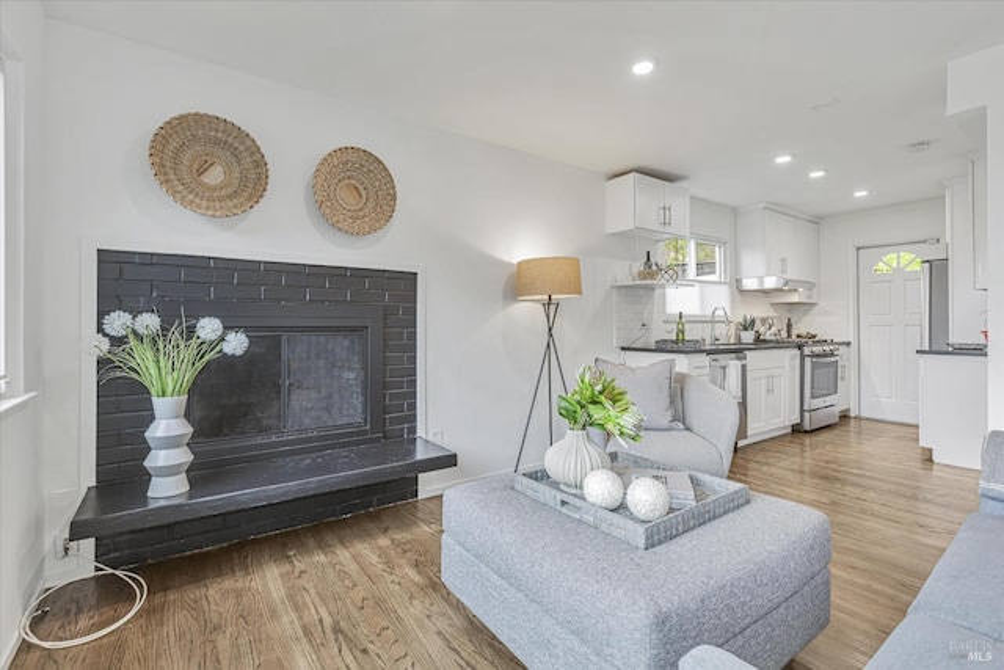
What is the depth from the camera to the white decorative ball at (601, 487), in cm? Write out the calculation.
Edge pixels: (582, 490), (625, 490)
Actual span across the line of sight ≈ 14.2 cm
Span in the image = 625 - 582 = 43 px
Focal length ≈ 500 px
Distance = focal length · actual span / span in the image = 500 · 14.2 / 43 = 165.1 cm
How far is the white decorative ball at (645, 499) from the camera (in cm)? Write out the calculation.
Edge pixels: (624, 498), (670, 498)
Actual span across the line of sight ≈ 13.8 cm
Span in the image = 670 - 624 = 46 px
Distance = focal length · actual span / span in the image = 500 · 13.8 / 46 = 150.0 cm
